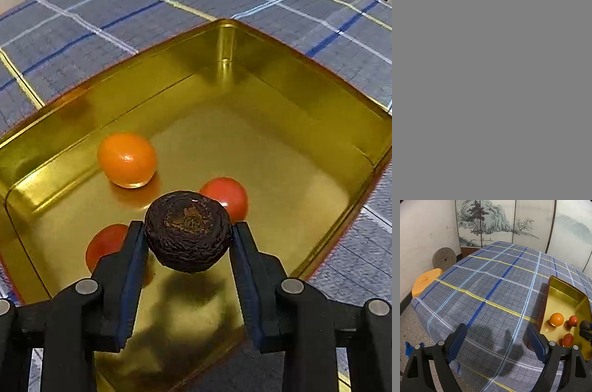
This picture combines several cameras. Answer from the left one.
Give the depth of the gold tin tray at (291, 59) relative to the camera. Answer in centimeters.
21.3 centimetres, roughly.
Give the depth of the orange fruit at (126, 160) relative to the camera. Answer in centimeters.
17.5 centimetres, roughly.
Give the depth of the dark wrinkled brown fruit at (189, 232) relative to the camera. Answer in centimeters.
10.4 centimetres, roughly.
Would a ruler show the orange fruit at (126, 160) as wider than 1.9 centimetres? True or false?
true
